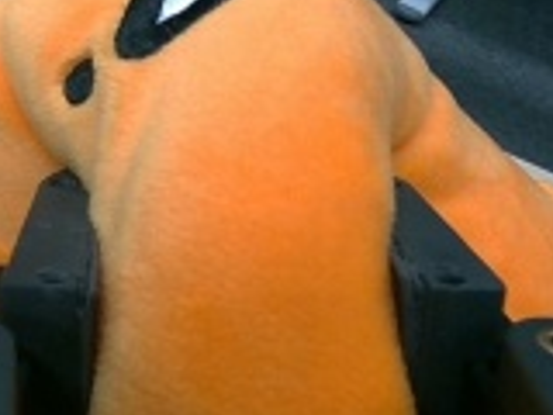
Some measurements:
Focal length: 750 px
farther object (point x=67, y=402 | point x=499, y=205)	point x=499, y=205
nearest pick (the pumpkin at x=236, y=226, point x=540, y=43)	pumpkin at x=236, y=226
point x=67, y=278 z-depth (cm)	7.2
estimated depth of point x=160, y=195 (cm)	7.6
the pumpkin at x=236, y=226 to point x=160, y=195 straight line (cm)	0.8
point x=209, y=178 depth (cm)	7.7
point x=236, y=84 camera distance (cm)	8.1
